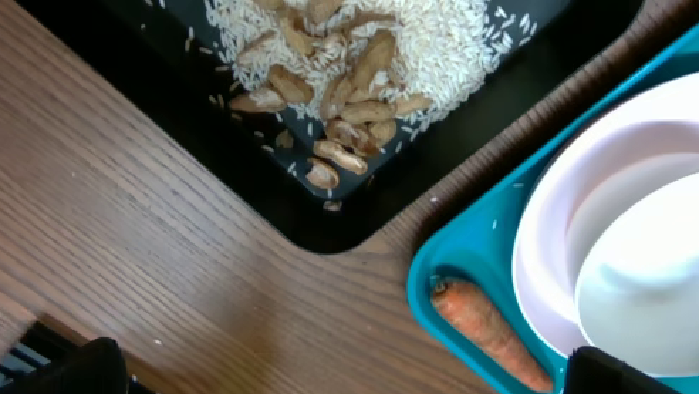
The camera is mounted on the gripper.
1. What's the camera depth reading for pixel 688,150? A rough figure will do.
23 centimetres
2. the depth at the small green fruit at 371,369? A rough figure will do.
not in frame
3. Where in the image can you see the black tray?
148,73
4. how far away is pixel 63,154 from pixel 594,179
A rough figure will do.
28 centimetres
